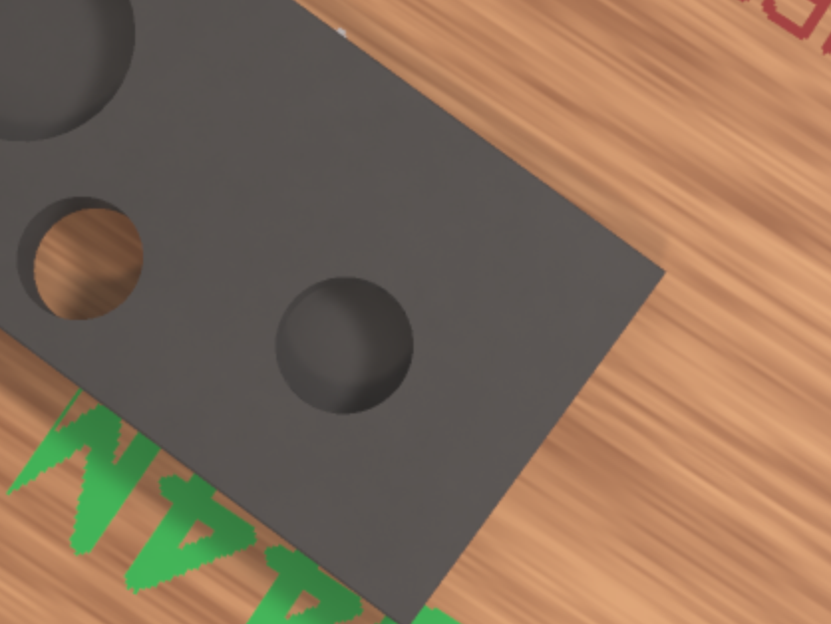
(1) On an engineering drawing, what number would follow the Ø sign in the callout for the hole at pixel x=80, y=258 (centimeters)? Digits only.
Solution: 2.3
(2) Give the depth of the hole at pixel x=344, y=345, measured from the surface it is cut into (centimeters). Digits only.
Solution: 0.9
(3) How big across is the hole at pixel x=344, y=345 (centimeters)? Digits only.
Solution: 2.5
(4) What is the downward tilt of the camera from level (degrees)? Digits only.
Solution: 84
